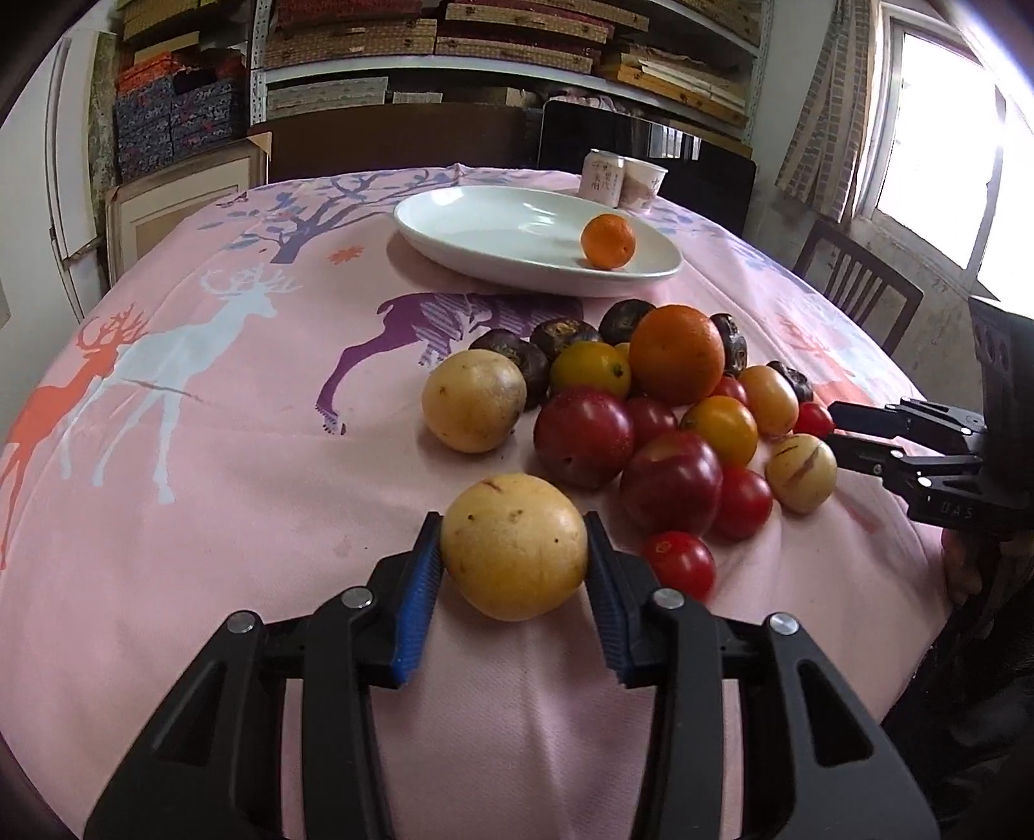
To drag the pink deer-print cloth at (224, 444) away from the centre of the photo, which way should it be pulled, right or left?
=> left
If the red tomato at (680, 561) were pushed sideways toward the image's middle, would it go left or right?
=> left
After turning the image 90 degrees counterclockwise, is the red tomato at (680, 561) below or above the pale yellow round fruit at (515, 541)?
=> above
